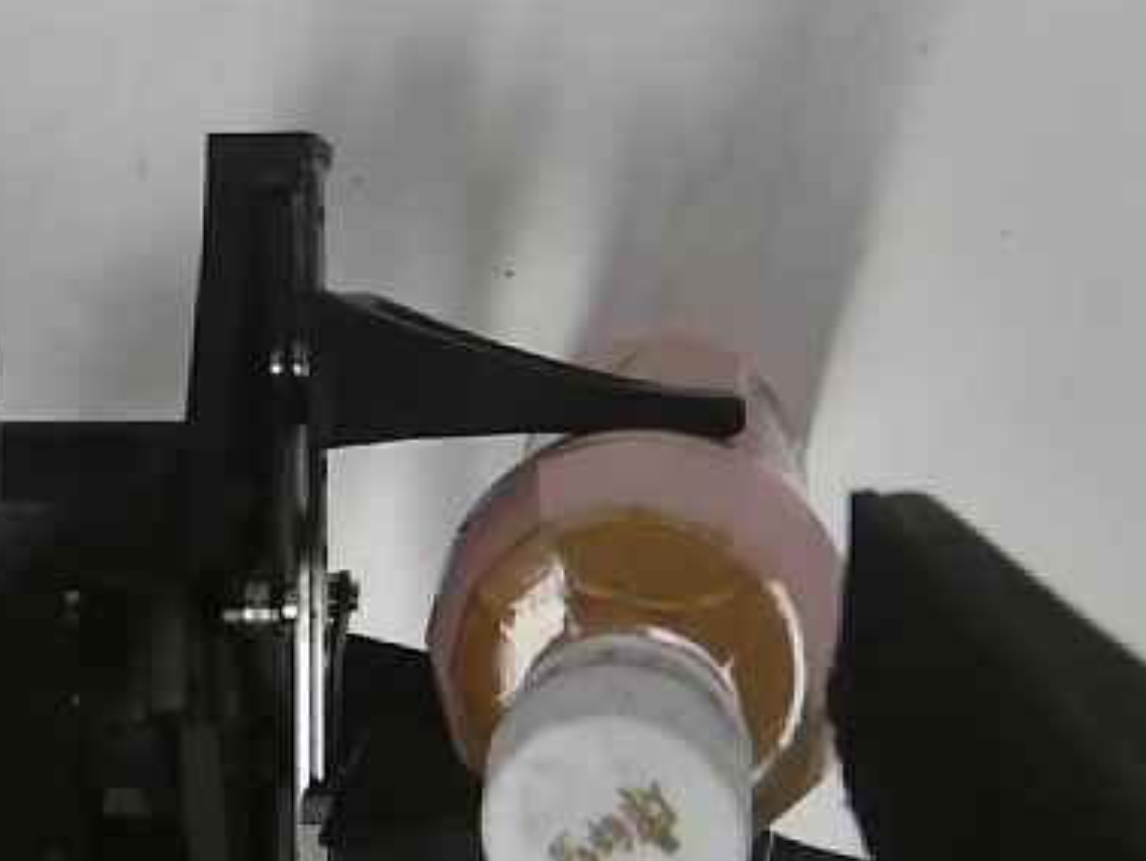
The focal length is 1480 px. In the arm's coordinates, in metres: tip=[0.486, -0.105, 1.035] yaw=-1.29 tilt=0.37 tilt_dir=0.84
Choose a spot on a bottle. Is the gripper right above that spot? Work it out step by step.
Bottle: pixel (632, 632)
Going straight down, the gripper lands at: (601, 366)
Gap right in the image ≈ 0.009 m
Gap up in the image ≈ -0.023 m
Image right, in the arm's axes = (cos(yaw), sin(yaw)) = (cos(-1.29), sin(-1.29)) = (0.277, -0.961)
Image up, in the arm's axes = (-sin(yaw), cos(yaw)) = (0.961, 0.277)
Move = gap right × image right + gap up × image up = 0.009 × (0.277, -0.961) + (-0.023) × (0.961, 0.277) = (-0.020, -0.015) m
Goal = tip + move = (0.486, -0.105) + (-0.020, -0.015) = (0.466, -0.120) m
Distance to move = √((-0.020)² + (-0.015)²) = 0.025 m
Lined up (within 0.02 m)? 0.025 ≥ 0.02, so no
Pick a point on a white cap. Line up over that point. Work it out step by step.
White cap: pixel (619, 762)
Going straight down, the gripper lands at: (601, 366)
Gap right in the image ≈ 0.010 m
Gap up in the image ≈ -0.030 m
Image right, in the arm's axes = (cos(yaw), sin(yaw)) = (cos(-1.29), sin(-1.29)) = (0.277, -0.961)
Image up, in the arm's axes = (-sin(yaw), cos(yaw)) = (0.961, 0.277)
Move = gap right × image right + gap up × image up = 0.010 × (0.277, -0.961) + (-0.030) × (0.961, 0.277) = (-0.026, -0.018) m
Goal = tip + move = (0.486, -0.105) + (-0.026, -0.018) = (0.460, -0.123) m
Distance to move = √((-0.026)² + (-0.018)²) = 0.032 m
Already lined up (within 0.02 m)? 0.032 ≥ 0.02, so no
